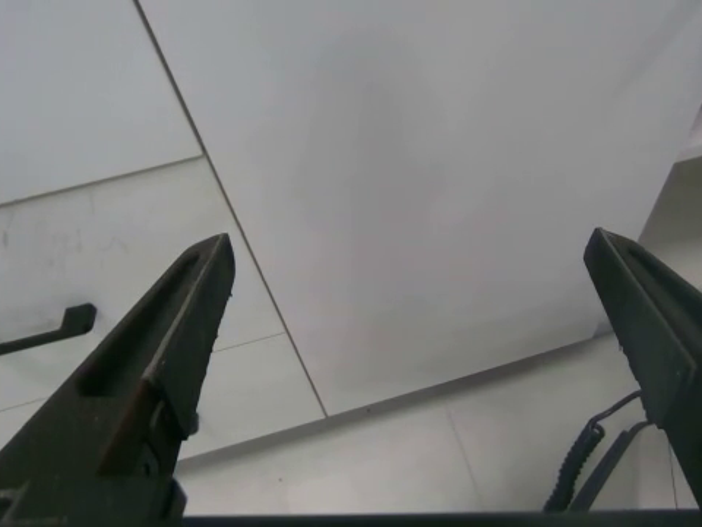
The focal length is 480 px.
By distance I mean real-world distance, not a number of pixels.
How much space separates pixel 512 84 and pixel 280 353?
346mm

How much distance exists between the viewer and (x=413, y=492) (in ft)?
2.24

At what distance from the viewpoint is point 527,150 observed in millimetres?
385

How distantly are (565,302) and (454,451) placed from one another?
0.29m

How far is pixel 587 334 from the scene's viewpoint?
2.237ft

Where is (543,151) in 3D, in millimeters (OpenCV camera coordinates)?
(160, -93, 391)

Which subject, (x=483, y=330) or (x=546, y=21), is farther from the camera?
(x=483, y=330)

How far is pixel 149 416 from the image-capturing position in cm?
8.3

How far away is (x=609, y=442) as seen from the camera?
0.69 meters

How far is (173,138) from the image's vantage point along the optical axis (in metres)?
0.31

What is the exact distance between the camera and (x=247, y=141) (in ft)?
1.05

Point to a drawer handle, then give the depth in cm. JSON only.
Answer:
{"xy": [24, 343], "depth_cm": 38.3}

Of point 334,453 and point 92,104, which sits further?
point 334,453

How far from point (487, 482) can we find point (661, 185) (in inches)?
18.38

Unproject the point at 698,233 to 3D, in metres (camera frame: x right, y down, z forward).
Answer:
(0.573, -0.050, 0.752)

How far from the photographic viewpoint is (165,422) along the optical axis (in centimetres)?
8.8

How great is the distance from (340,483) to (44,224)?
54.7cm

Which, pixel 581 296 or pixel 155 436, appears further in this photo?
pixel 581 296
